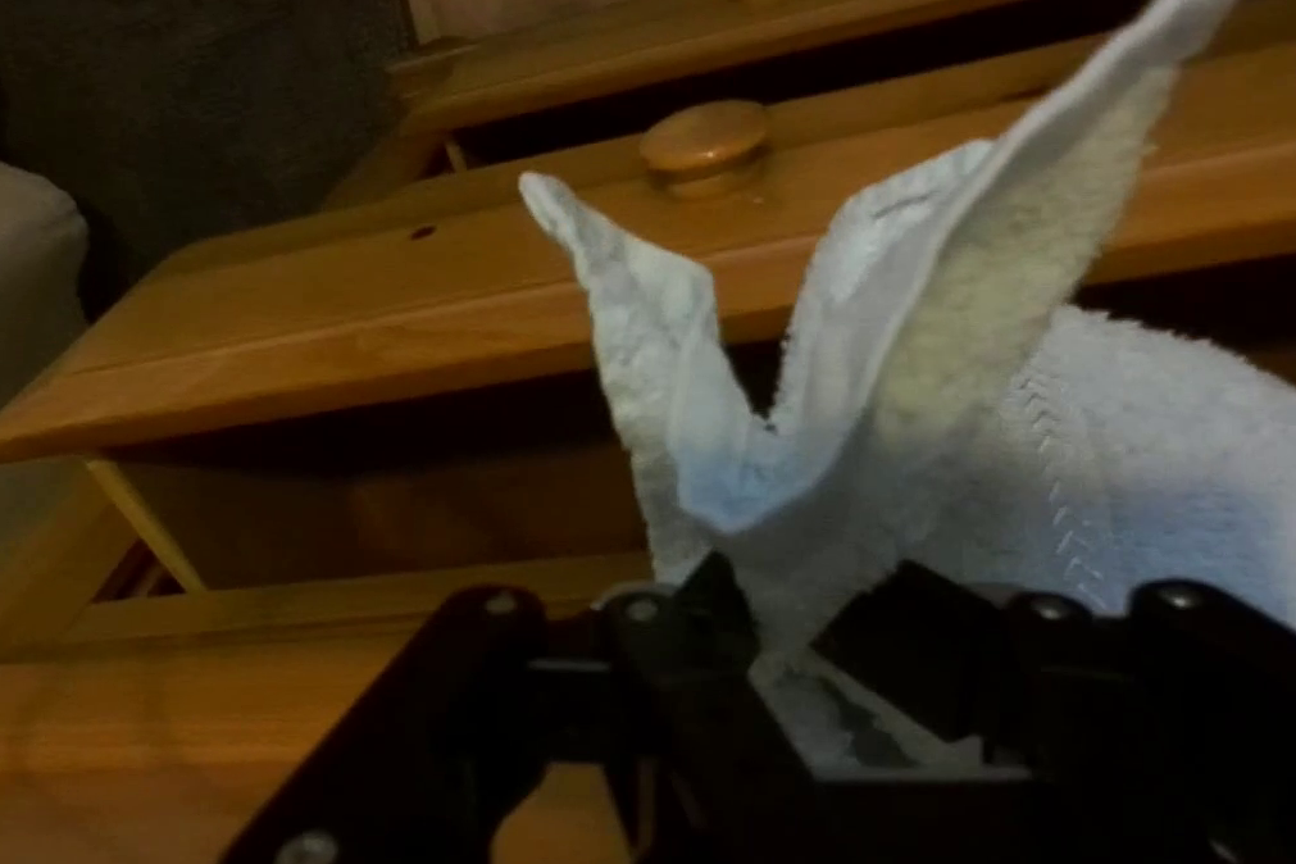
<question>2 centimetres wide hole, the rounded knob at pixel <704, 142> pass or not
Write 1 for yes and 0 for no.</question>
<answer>0</answer>
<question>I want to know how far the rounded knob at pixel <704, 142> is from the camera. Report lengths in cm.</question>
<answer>Maybe 29.6 centimetres.</answer>
